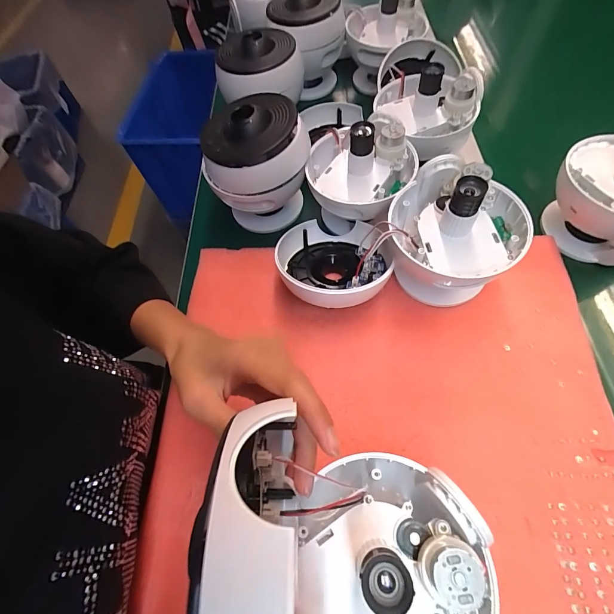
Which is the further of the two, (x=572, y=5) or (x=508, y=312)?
(x=572, y=5)

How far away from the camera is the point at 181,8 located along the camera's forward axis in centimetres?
108.6

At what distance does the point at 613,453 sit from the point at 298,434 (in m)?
0.263

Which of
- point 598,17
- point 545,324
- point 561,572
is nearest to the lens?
point 561,572

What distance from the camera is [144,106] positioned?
1033 mm

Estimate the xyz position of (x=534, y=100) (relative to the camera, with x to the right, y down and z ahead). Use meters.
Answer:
(0.756, -0.689, 1.111)

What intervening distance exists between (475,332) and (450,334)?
0.074 ft

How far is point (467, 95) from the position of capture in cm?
36.3

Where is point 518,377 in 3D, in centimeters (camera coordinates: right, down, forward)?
(19.0, 6.3, 30.1)

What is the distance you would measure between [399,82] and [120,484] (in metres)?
0.493

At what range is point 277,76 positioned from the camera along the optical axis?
0.417 metres

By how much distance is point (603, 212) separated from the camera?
31.7 cm

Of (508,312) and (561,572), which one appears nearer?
(561,572)

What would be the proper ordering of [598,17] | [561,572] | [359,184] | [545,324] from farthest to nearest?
[598,17] → [359,184] → [545,324] → [561,572]

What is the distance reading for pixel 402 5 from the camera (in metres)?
0.477

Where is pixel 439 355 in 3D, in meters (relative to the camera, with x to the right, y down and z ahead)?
(0.129, 0.047, 0.325)

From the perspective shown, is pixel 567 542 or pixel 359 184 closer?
pixel 567 542

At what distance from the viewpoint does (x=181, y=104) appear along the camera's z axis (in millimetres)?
955

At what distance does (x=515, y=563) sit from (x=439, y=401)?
0.120 metres

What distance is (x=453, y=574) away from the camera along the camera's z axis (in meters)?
0.165

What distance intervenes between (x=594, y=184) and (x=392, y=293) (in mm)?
214

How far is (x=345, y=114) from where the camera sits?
0.472 m

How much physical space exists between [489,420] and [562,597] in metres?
0.119
